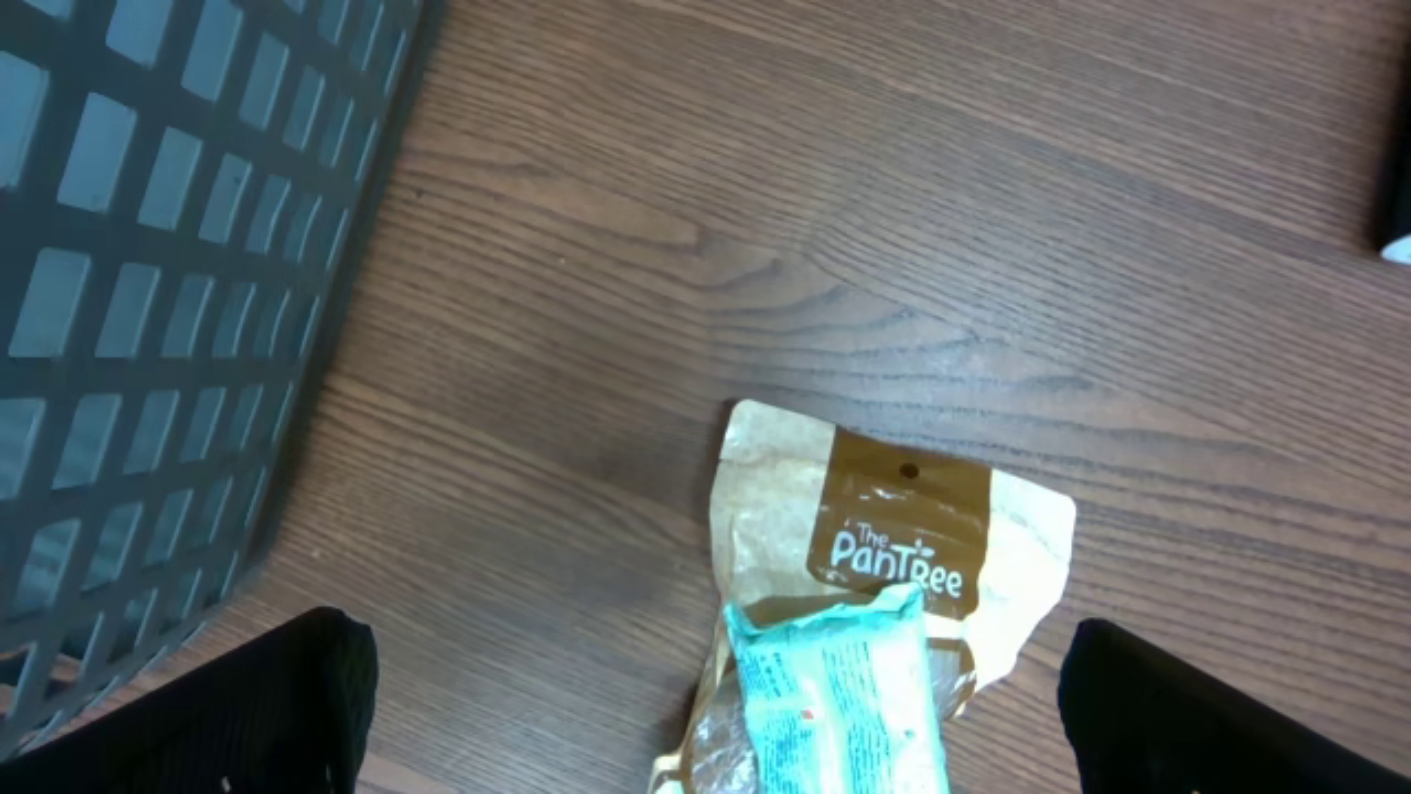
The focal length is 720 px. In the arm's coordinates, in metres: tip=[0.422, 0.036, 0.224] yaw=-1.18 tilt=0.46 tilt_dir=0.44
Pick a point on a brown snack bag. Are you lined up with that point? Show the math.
Brown snack bag: at (849, 514)
Going straight down, the gripper lands at: (718, 480)
Error right in the image ≈ 0.053 m
Error up in the image ≈ -0.012 m
Image right, in the arm's axes = (cos(yaw), sin(yaw)) = (cos(-1.18), sin(-1.18)) = (0.381, -0.925)
Image up, in the arm's axes = (-sin(yaw), cos(yaw)) = (0.925, 0.381)
Move = error right · image right + error up · image up = 0.053 · (0.381, -0.925) + (-0.012) · (0.925, 0.381) = (0.009, -0.054) m
Goal = tip + move = (0.422, 0.036) + (0.009, -0.054) = (0.431, -0.018) m
Distance to move = √(0.009² + (-0.054)²) = 0.055 m
Lined up (within 0.02 m)? 0.055 ≥ 0.02, so no
